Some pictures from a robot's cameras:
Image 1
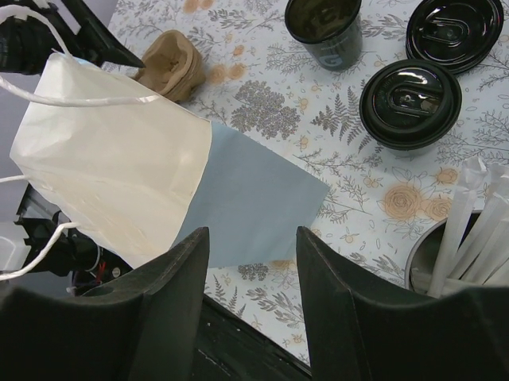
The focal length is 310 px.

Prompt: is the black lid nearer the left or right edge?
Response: Right

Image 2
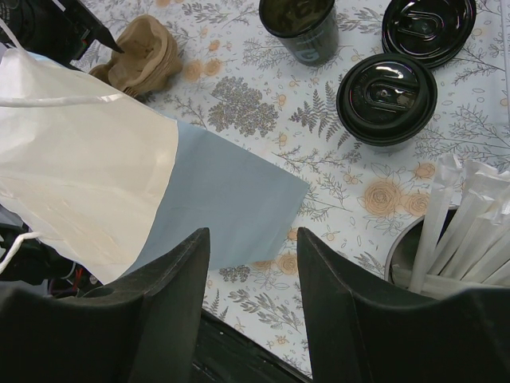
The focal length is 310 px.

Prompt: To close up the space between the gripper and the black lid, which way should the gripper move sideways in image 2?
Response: Right

